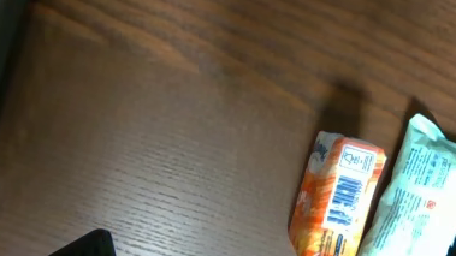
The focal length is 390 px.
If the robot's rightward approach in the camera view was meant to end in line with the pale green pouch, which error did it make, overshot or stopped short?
Stopped short
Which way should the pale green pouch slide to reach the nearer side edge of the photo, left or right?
Right
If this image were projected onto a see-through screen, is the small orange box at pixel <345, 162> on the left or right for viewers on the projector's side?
Right
